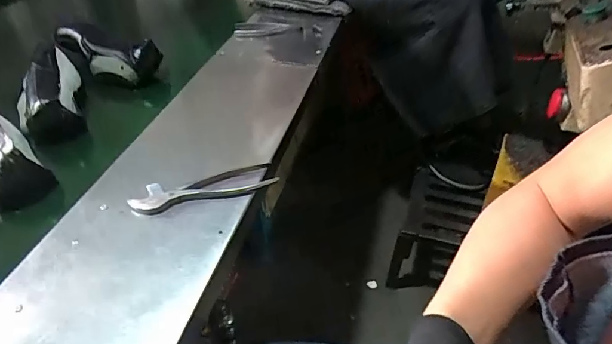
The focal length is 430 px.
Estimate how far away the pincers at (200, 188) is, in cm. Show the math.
Edge pixels: (132, 208), (277, 177)
True span ≈ 20.0 cm
Span in pixels = √((277 − 132)² + (208 − 177)²) = 148 px
Depth = focal length × true span ÷ span in pixels = 430 × 20.0 ÷ 148 = 58.1 cm
